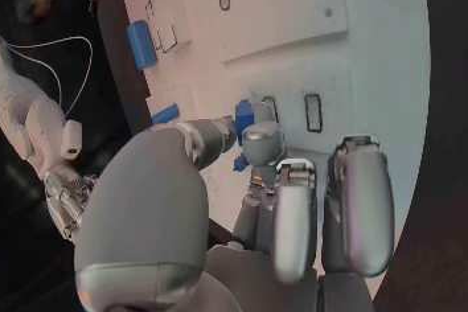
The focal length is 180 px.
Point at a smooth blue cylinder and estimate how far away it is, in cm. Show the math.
Location: (139, 35)
Edges: (135, 23), (148, 66)
Apparent size = sqrt((148 - 135)^2 + (66 - 23)^2) = 45 px
Physical size ≈ 5.7 cm
Distance from the camera = focal length * physical size / apparent size = 180 * 5.7 / 45 = 22.8 cm
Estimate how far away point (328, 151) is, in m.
0.118
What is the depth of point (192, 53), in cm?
19.4
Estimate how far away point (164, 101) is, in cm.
26.2
